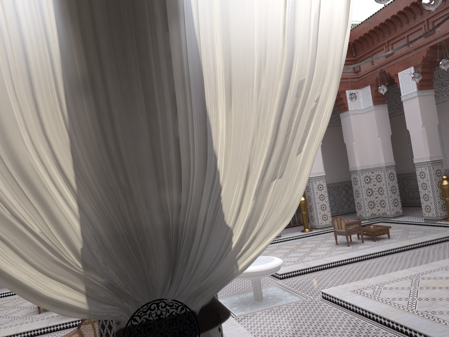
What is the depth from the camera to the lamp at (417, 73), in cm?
334.5
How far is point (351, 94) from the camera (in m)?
3.869
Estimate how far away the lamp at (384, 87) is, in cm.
368.5
